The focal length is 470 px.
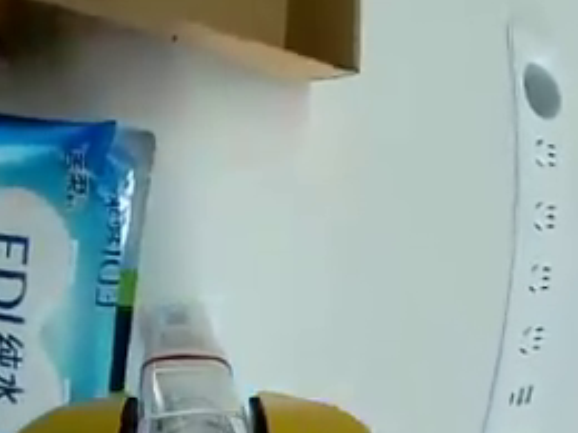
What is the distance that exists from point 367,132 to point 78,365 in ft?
0.59

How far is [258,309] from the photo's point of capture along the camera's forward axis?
22.7 centimetres

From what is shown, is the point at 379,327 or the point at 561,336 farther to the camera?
the point at 561,336

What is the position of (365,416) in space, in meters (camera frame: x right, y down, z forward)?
(0.048, 0.113, 0.249)

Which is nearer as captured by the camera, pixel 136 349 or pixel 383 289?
pixel 136 349

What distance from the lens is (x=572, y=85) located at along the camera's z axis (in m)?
0.31

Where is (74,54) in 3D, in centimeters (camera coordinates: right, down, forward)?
(-10.0, -7.8, 19.6)

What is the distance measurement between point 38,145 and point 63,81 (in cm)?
5.4

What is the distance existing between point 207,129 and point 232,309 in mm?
87

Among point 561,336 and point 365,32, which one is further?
point 561,336

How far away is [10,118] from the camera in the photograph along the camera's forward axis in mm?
155

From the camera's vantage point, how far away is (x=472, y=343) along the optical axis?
0.27 meters

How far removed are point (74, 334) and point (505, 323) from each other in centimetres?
25.7

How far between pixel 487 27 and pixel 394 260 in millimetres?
168

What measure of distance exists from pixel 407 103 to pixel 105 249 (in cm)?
17.9

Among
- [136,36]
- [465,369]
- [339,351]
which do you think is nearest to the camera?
[136,36]

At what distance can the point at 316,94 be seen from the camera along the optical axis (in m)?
0.24

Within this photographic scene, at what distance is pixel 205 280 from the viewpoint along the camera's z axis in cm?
21.8

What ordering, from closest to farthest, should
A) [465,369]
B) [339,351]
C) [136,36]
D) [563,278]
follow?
[136,36] < [339,351] < [465,369] < [563,278]

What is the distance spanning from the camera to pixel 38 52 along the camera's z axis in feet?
0.62

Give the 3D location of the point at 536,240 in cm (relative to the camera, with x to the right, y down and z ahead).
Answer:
(17.2, 1.8, 29.0)

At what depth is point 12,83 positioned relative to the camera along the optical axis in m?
0.19

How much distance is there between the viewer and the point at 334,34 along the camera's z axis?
0.664 feet
